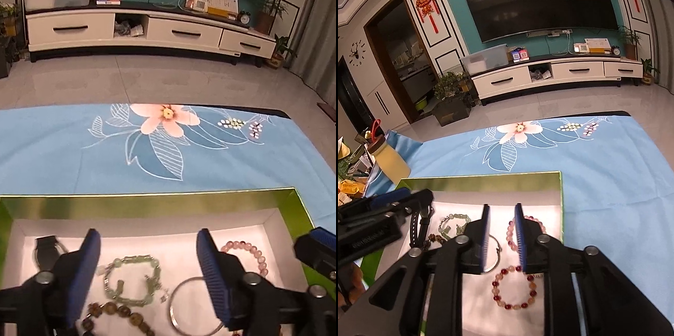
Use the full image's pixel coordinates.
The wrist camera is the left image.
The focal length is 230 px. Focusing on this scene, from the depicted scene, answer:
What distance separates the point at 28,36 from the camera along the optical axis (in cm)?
118.3

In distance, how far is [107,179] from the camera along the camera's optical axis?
0.270 m

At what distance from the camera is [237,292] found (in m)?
0.075

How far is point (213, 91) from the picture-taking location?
1463 millimetres

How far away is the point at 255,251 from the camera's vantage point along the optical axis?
23.6 cm

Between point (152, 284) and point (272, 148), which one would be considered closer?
point (152, 284)

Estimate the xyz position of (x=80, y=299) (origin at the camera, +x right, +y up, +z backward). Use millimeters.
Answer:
(-33, -51, -75)

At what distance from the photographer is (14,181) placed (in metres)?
0.238

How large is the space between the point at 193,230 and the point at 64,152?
0.623 ft

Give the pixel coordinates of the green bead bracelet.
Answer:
(132, 282)

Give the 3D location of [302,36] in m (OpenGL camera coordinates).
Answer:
(1.549, 1.480, -2.008)

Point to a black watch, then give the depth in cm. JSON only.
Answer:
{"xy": [47, 248], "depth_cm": 17.0}

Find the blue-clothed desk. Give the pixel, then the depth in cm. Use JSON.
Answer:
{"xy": [56, 146], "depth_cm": 28.9}

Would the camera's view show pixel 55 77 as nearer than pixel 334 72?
Yes

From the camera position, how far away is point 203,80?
1549mm

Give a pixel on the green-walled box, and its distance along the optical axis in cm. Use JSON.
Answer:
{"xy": [147, 204], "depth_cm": 18.4}

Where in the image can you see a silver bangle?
[195, 307]

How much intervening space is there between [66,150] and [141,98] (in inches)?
40.21

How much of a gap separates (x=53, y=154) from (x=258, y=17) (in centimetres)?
230.0

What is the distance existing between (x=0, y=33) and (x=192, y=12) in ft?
4.776

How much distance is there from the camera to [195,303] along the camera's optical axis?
190 mm

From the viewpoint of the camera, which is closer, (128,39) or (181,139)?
(181,139)
